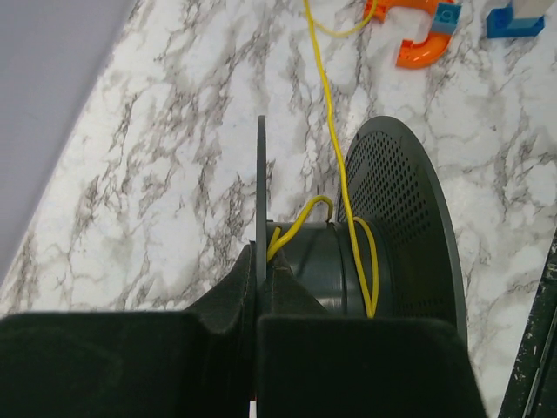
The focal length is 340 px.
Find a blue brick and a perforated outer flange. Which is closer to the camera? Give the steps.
Blue brick: at (446, 19), depth ≈ 45.1 cm
Perforated outer flange: at (395, 192), depth ≈ 15.4 cm
Depths: 15.4 < 45.1
Answer: perforated outer flange
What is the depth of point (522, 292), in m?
0.42
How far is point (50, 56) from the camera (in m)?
0.48
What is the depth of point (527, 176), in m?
0.44
